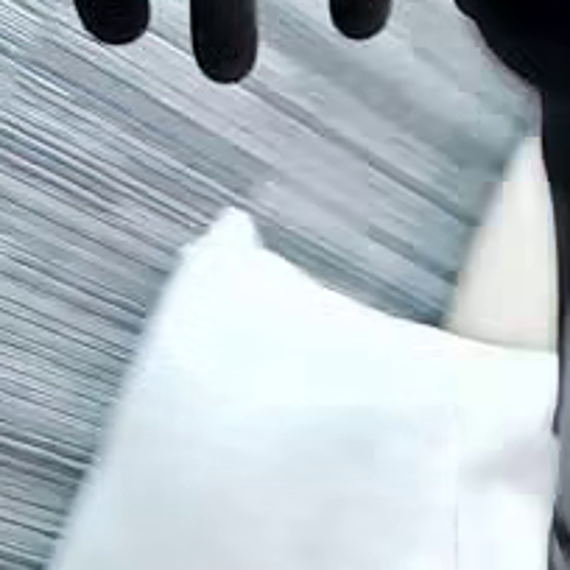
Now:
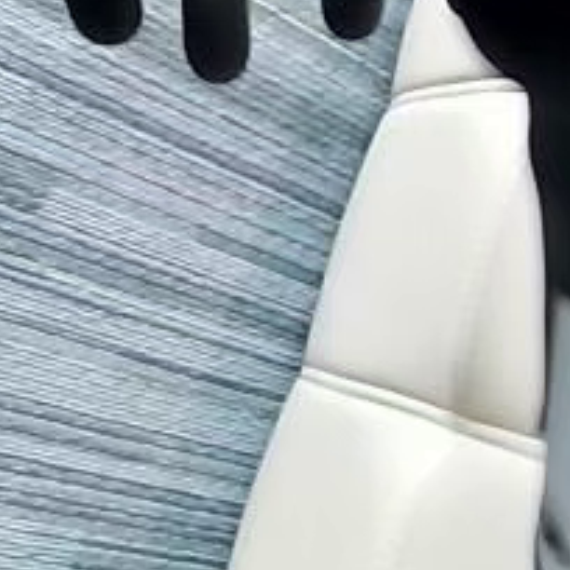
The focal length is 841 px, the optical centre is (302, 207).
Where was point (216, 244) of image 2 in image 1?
[380, 242]
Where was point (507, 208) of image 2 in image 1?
out of view
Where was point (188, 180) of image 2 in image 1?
[363, 187]
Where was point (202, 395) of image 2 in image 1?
hidden
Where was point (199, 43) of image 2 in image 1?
on the gripper
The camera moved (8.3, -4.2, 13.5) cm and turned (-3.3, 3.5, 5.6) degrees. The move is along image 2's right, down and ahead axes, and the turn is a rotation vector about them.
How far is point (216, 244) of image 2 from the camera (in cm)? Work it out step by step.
Same point in image 1: (380, 242)
Lens distortion: small
With the camera's turn undone = (380, 242) rotated by (3.3, -3.5, -5.6) degrees = (329, 188)
Parallax in x = 329 - 216 = 113 px
Pixels from centre = 329 - 302 = 27 px
Depth = (focal length * move right - pixels from centre * move ahead) / parallax = (841 * 8.3 - 27 * 13.5) / 113 = (6980.3 - 364.5) / 113 = 6615.8 / 113 = 58.5 cm
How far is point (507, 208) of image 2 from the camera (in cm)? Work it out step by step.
Same point in image 1: out of view, so can't triangulate
Depth by eye ≈ 44.4 cm
